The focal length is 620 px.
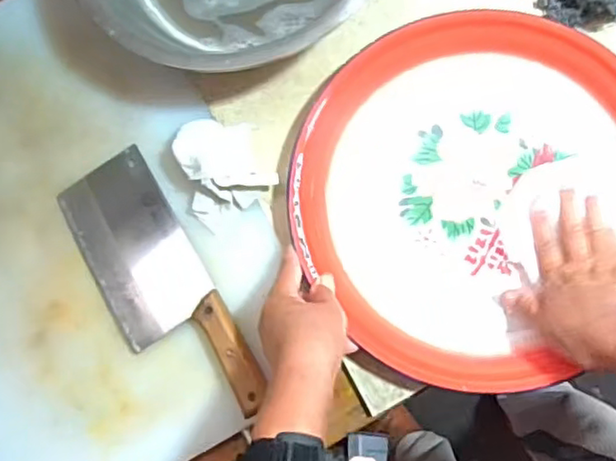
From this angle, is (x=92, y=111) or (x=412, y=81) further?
(x=92, y=111)

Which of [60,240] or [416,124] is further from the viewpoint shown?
[60,240]

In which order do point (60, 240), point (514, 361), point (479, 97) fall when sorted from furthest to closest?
point (60, 240), point (479, 97), point (514, 361)

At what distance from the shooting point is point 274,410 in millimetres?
435

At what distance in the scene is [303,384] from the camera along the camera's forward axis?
446 millimetres

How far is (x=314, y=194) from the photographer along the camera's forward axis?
591mm

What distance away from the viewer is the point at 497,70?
0.59 m

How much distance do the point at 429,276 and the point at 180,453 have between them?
0.29 m

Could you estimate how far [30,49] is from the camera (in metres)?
0.69

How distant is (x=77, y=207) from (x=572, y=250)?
0.48 meters

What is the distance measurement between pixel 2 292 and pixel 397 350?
0.40 metres

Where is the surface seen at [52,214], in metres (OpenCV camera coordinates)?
(-0.264, -0.018, 0.663)

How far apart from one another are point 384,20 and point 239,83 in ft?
0.54

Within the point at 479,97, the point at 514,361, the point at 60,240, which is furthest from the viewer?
the point at 60,240

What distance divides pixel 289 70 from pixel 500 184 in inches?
9.53

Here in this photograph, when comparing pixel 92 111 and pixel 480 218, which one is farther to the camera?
pixel 92 111

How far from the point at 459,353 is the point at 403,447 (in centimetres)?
72.7

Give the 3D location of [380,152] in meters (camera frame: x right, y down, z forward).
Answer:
(0.072, -0.077, 0.597)

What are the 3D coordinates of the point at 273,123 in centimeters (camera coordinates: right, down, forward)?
(-3.4, -11.2, 63.7)

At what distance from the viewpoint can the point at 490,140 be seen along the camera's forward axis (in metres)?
0.58

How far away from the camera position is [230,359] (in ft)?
1.89

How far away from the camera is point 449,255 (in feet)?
1.88

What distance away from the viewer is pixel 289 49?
541mm
